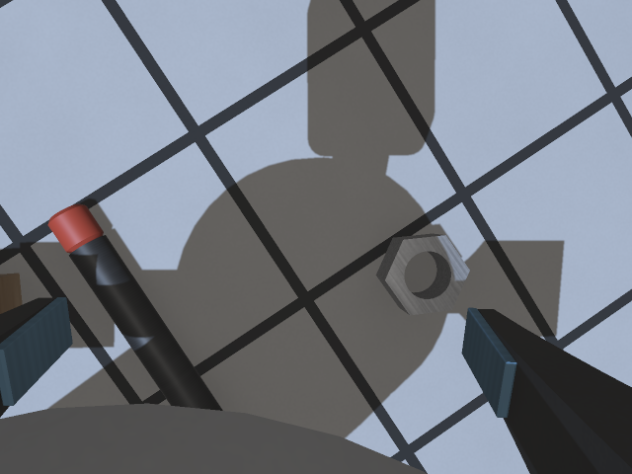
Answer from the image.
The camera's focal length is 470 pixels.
> how far apart the pen at <130, 308> and the nut at <441, 283>
(Unit: millimeters)
78
> How far off is the nut at <441, 283> from whoever took this picture, in millimeters?
124
> Measure pixel <353, 12> to pixel <327, 92>, straight line. (Unit: millimeters)
22
> What distance is pixel <154, 61> from the camera at, in millimeters?
120
